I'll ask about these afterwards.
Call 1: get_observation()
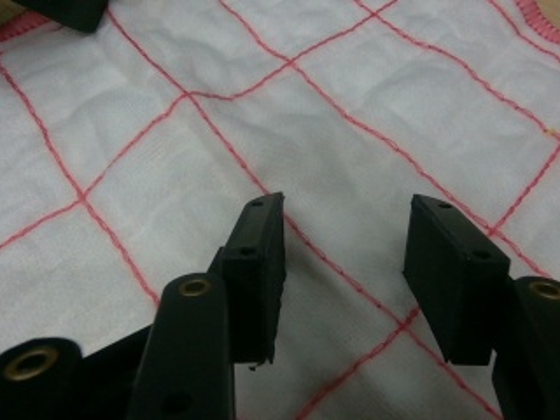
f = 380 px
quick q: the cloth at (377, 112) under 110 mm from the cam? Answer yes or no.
no

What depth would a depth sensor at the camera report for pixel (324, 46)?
153 mm

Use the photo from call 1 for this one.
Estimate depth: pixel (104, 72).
153 mm

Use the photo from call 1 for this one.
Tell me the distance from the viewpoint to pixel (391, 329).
101 mm

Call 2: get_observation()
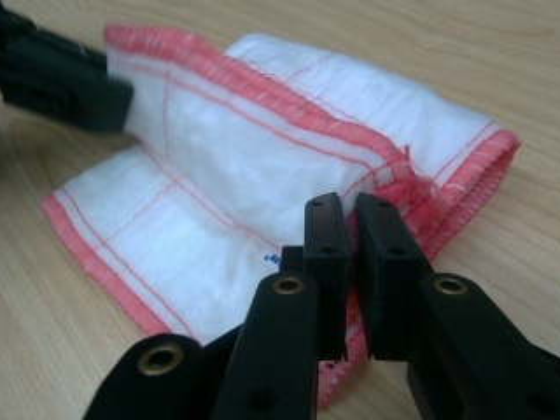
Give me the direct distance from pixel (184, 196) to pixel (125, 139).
79 mm

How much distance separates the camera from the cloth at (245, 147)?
120 mm

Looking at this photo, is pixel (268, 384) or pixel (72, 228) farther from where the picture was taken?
pixel (72, 228)

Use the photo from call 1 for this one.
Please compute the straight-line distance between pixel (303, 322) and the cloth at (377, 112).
79 mm

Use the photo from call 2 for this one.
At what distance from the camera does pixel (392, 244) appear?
75 mm

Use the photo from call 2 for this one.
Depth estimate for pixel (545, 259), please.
123 mm

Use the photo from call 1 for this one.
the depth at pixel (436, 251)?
77 mm

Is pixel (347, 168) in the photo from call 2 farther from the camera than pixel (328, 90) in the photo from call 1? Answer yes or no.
no

